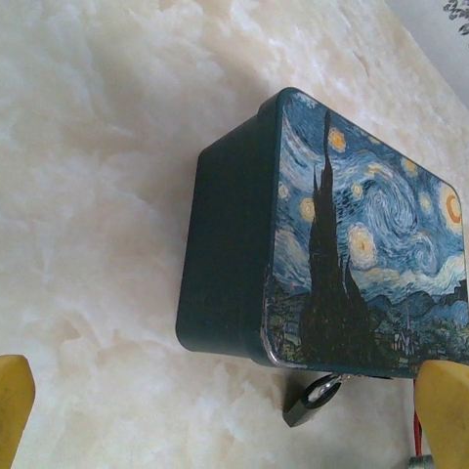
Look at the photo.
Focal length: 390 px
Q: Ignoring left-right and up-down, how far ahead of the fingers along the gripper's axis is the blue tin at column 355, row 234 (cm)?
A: 10.3 centimeters
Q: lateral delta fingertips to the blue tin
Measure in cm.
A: right 6.5 centimeters
